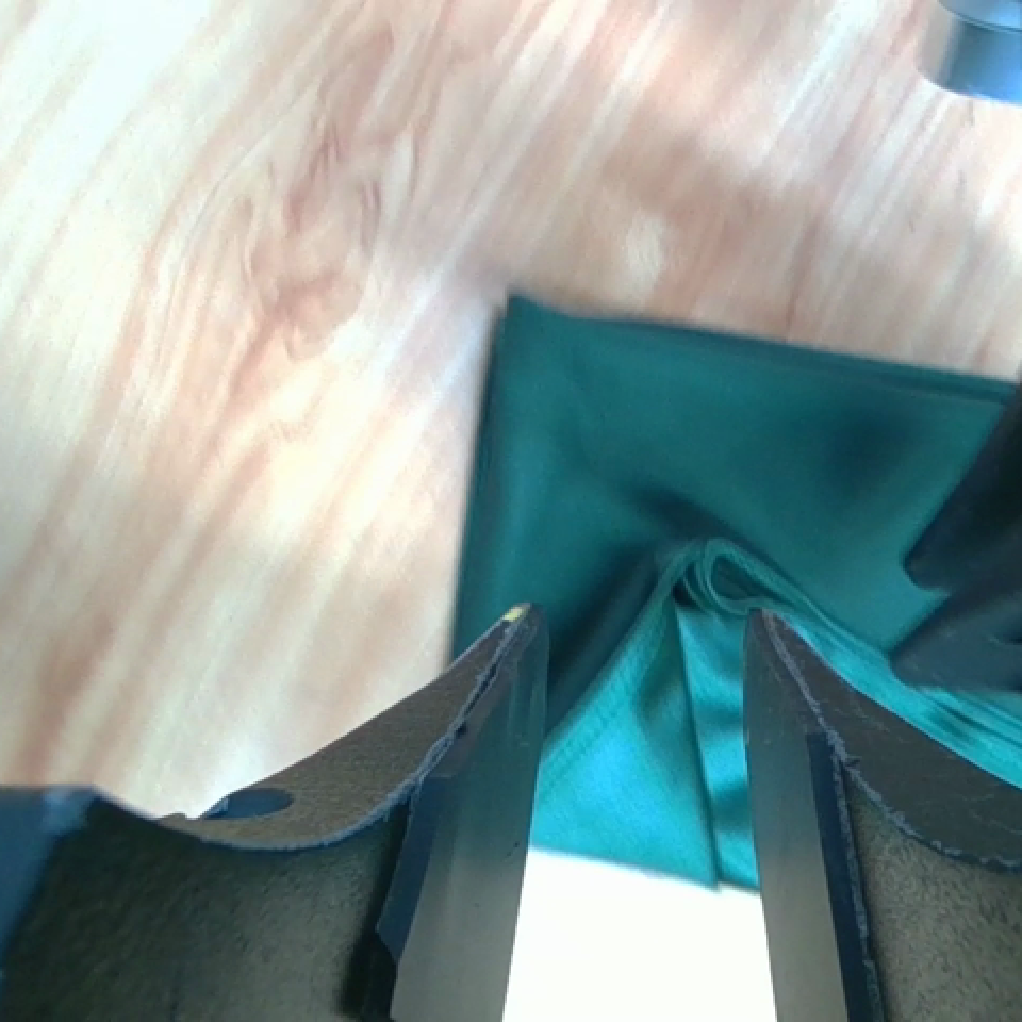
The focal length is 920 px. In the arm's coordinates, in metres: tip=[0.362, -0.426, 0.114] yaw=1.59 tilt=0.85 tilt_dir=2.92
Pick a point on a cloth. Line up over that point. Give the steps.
Cloth: pixel (714, 473)
Where the gripper would land: (547, 562)
Gap right in the picture: about 0.047 m
Gap up in the picture: about 0.025 m
Picture right, in the arm's axes = (cos(yaw), sin(yaw)) = (cos(1.59), sin(1.59)) = (-0.019, 1.000)
Picture up, in the arm's axes = (-sin(yaw), cos(yaw)) = (-1.000, -0.019)
Move = gap right * picture right + gap up * picture up = 0.047 * (-0.019, 1.000) + 0.025 * (-1.000, -0.019) = (-0.026, 0.047) m
New position = tip + move = (0.362, -0.426) + (-0.026, 0.047) = (0.336, -0.379) m
Distance to move = sqrt((-0.026)^2 + 0.047^2) = 0.054 m
Lined up before moving (within 0.02 m)? 0.054 >= 0.02, so no
